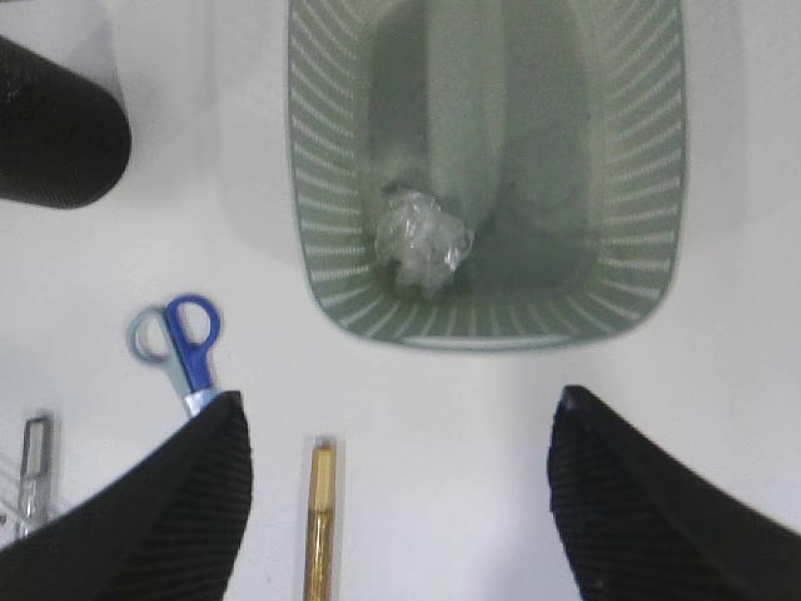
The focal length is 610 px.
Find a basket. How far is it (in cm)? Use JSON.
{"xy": [626, 202], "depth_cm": 29.7}
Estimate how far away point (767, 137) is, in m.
0.32
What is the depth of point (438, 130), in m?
0.34
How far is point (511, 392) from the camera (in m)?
0.33
